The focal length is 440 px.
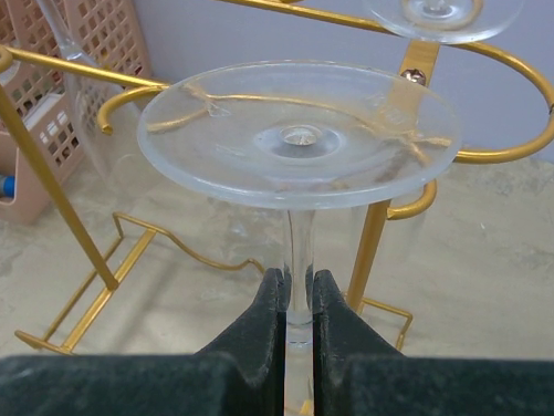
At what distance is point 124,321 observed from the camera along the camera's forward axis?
45.8cm

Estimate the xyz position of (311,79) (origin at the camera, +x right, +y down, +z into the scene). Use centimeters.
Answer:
(1.2, -4.4, 15.0)

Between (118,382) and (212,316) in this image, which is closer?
(118,382)

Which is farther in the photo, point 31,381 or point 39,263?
point 39,263

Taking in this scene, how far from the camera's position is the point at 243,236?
0.521 m

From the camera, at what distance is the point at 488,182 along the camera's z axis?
0.564 meters

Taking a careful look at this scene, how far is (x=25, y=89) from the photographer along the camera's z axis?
1.981 feet

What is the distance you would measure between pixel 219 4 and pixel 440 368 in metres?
0.637

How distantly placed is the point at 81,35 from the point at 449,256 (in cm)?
52.3

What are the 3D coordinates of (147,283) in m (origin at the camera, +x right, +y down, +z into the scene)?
(-0.142, 0.084, 0.485)

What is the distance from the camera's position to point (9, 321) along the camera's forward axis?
463 millimetres

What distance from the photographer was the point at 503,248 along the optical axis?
1.636ft

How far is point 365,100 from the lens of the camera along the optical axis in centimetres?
14.2

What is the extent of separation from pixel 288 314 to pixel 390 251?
41.9cm

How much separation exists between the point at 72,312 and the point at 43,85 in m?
0.335

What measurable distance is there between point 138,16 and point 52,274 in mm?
390

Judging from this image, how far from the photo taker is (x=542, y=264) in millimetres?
484

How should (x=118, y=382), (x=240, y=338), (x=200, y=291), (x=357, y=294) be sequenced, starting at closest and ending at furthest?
(x=118, y=382) < (x=240, y=338) < (x=357, y=294) < (x=200, y=291)

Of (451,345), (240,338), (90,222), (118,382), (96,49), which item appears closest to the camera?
(118,382)

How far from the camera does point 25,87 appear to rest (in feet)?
1.986

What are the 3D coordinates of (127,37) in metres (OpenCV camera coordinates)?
(-0.212, -0.243, 0.645)

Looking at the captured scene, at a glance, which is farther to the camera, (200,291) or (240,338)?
(200,291)

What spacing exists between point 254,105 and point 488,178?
519 millimetres
